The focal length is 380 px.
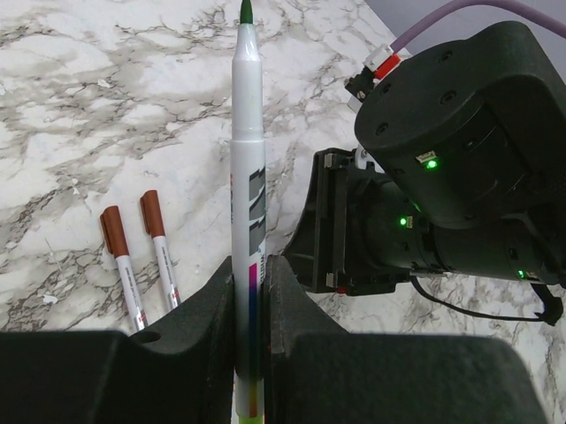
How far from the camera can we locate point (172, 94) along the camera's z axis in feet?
1.261

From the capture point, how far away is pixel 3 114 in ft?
0.973

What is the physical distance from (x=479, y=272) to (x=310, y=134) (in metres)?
0.285

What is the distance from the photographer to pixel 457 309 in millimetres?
423

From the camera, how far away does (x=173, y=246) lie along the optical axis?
0.312 m

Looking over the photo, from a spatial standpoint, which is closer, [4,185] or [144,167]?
[4,185]

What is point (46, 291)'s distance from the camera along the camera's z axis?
25.4 cm

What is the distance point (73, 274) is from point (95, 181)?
3.12 inches

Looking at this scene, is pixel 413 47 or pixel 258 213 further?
pixel 413 47

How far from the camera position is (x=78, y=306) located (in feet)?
0.851

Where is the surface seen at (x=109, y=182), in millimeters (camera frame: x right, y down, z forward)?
(-143, -24, 311)

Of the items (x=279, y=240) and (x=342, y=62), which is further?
(x=342, y=62)

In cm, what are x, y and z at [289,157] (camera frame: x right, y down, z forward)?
(0.7, -5.9, 41.7)

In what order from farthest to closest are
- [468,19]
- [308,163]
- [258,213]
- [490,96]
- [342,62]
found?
[468,19] → [342,62] → [308,163] → [490,96] → [258,213]

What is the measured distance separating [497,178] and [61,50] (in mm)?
375

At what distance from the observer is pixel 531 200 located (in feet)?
0.523

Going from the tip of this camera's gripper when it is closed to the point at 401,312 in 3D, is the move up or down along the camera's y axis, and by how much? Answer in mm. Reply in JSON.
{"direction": "down", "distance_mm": 81}

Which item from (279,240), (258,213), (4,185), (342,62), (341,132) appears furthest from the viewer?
(342,62)

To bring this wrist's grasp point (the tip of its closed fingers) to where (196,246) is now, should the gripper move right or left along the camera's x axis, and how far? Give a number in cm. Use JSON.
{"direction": "left", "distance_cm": 6.2}

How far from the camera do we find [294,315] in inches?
3.45

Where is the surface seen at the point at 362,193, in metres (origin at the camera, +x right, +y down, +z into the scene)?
(0.052, -0.012, 0.253)

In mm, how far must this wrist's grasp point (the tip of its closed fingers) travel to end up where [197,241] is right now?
185

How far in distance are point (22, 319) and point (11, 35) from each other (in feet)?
0.834

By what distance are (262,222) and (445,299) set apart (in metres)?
0.377

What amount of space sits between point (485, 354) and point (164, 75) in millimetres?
412

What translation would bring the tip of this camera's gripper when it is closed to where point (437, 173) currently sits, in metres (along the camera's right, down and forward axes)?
(0.072, -0.035, 0.003)

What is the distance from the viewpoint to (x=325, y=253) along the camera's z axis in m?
0.263
